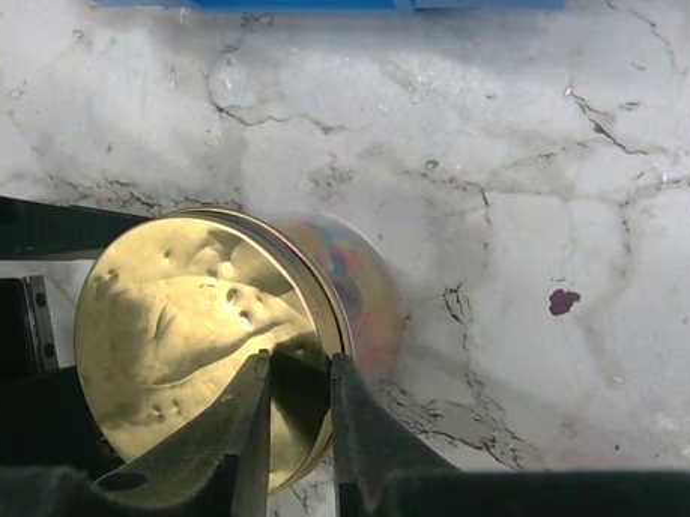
Q1. Distance of point (x=541, y=191) from the lens?
(A) 12.0 centimetres
(B) 18.4 centimetres
A1. (B)

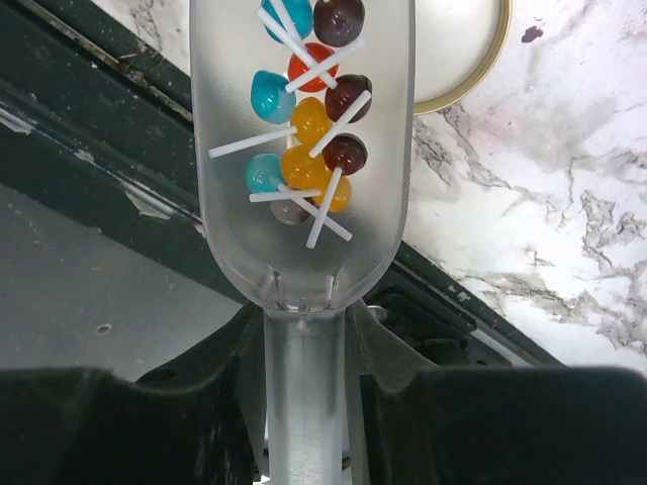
Q2. Distance of point (x=129, y=61) from the lens?
(A) 36.6 centimetres
(B) 61.3 centimetres
(C) 21.8 centimetres
A2. (C)

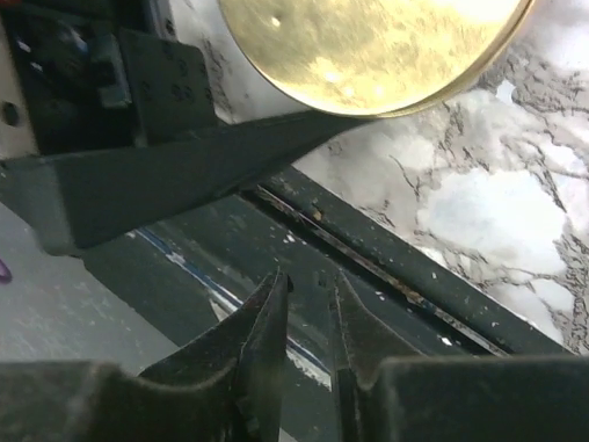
Q3. Distance of point (x=175, y=152) from the lens?
(A) 130.0 centimetres
(B) 59.4 centimetres
(C) 12.4 centimetres
(D) 27.1 centimetres
A3. (C)

